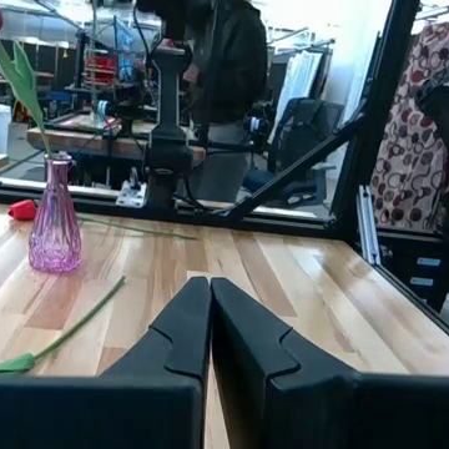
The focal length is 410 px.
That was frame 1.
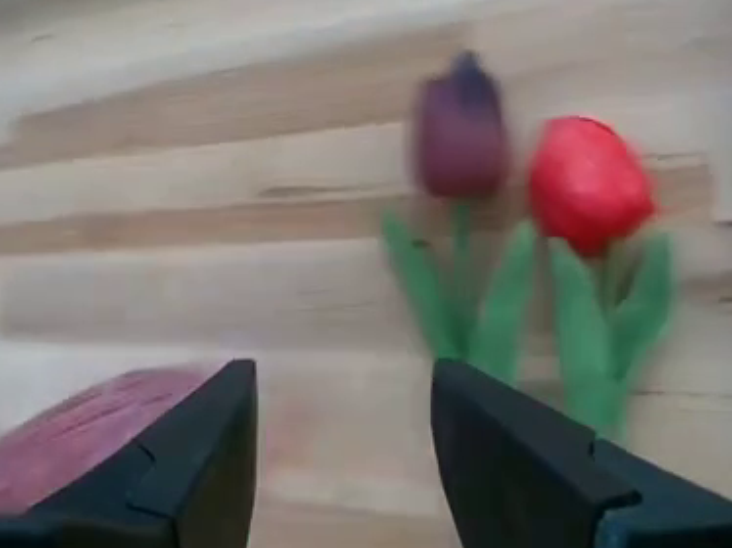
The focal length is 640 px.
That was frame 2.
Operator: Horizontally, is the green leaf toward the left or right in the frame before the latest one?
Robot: left
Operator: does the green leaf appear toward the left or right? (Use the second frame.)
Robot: right
